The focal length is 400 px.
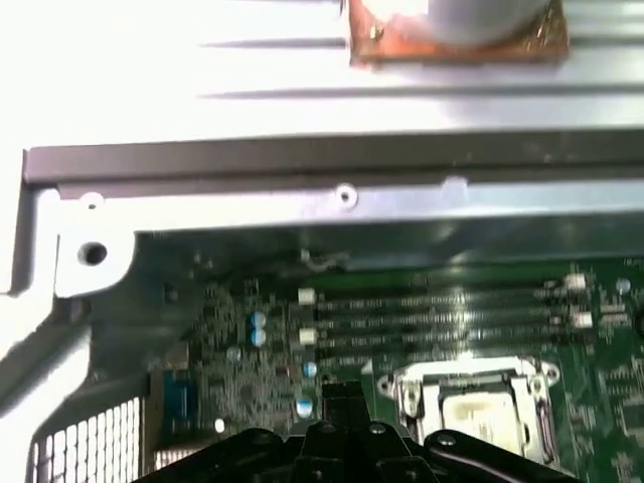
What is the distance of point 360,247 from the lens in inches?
7.52

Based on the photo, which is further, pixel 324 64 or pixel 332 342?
pixel 324 64

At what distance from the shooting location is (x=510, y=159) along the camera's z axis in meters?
0.082

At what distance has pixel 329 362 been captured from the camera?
0.217 meters

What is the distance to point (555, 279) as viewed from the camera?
22.8cm

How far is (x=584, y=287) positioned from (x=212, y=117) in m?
0.246

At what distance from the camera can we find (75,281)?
0.078 m

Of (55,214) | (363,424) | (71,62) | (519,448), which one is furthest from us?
(71,62)

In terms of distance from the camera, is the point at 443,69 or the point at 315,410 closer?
the point at 315,410

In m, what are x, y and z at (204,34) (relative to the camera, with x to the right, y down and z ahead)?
(-0.080, -0.147, 0.276)

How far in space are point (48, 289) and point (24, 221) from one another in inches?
0.60

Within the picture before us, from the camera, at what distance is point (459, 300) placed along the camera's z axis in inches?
8.91

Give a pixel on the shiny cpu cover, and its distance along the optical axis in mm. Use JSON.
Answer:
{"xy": [480, 415], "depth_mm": 208}

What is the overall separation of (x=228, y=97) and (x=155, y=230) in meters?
0.213

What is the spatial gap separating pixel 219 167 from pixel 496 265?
196 millimetres

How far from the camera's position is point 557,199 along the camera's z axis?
8.3 cm

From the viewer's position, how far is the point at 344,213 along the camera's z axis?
3.18 inches

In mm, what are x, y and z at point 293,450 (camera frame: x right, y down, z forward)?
(-7, 55, 107)
